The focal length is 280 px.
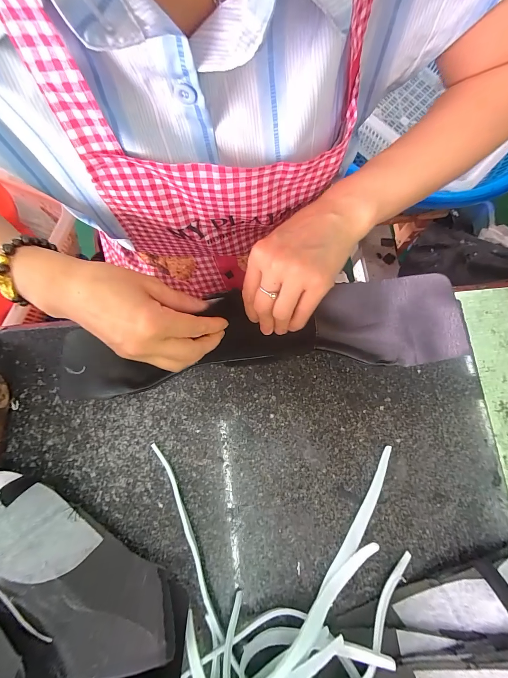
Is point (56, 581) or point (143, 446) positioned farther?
point (143, 446)

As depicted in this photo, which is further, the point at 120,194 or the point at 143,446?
the point at 143,446

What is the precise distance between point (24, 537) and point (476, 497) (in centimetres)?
38.2

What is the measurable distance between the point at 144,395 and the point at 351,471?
0.215 metres

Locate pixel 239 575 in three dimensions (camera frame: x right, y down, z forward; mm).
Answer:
(-13, 208, 249)

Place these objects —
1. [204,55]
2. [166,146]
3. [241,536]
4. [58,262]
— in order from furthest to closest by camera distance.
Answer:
[241,536], [58,262], [166,146], [204,55]

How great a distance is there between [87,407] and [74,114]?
0.784ft

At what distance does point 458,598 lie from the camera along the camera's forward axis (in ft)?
0.756

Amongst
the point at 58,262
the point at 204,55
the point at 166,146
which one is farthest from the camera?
the point at 58,262

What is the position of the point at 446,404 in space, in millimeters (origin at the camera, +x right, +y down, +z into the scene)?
(192, 65, 284)

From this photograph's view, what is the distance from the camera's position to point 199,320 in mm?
253

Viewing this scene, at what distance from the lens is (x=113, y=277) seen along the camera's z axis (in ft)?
0.732

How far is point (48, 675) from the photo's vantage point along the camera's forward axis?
17.6 centimetres

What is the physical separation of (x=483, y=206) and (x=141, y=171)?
4.349 ft

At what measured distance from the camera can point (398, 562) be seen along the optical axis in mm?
251

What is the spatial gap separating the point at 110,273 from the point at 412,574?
0.362 metres

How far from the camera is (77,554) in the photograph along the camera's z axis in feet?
0.741

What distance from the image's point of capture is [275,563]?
9.91 inches

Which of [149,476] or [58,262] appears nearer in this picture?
[58,262]

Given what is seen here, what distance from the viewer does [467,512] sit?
26.1 centimetres

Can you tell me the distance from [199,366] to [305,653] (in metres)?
0.243

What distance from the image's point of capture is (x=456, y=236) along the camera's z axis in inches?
19.56

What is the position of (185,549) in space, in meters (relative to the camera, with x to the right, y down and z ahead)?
(-0.061, 0.187, 0.252)
